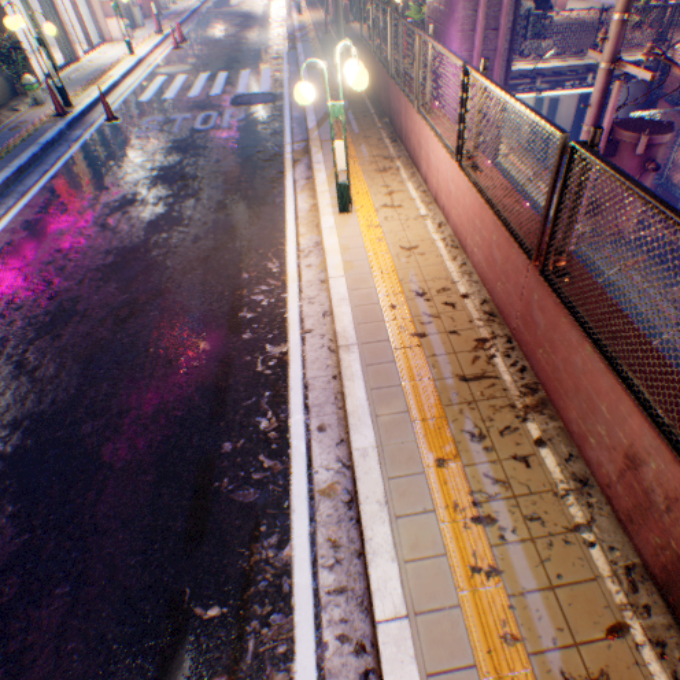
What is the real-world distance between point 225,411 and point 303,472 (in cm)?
117

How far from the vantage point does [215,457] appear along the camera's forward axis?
437 cm

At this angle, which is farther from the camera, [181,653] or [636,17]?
[636,17]

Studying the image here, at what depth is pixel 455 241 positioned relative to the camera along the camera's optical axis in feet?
20.9

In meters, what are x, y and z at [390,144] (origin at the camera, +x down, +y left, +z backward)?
(-4.29, -1.14, -9.54)

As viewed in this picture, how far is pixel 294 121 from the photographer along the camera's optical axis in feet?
38.7

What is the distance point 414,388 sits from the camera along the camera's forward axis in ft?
14.6

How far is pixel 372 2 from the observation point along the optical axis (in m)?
10.5

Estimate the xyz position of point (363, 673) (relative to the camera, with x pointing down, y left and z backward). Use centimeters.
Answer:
(225, -18, -296)

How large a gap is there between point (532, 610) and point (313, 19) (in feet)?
93.2

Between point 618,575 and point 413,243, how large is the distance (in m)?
4.80

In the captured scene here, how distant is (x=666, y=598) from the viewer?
9.11 feet

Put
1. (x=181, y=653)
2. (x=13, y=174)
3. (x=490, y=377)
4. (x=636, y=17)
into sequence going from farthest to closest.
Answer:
(x=636, y=17) > (x=13, y=174) > (x=490, y=377) > (x=181, y=653)

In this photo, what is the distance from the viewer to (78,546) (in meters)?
3.88

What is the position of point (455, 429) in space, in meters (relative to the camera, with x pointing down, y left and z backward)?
(0.84, -1.10, -4.04)

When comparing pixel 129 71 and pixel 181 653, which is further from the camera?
pixel 129 71

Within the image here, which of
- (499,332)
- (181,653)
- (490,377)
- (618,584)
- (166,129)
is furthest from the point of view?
(166,129)

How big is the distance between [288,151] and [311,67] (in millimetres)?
7281

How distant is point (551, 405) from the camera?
407 cm

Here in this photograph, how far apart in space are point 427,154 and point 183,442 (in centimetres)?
597

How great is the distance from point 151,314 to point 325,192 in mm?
3753

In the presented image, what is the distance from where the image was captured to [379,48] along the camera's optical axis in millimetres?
11133

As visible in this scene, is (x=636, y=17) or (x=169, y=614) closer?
(x=169, y=614)
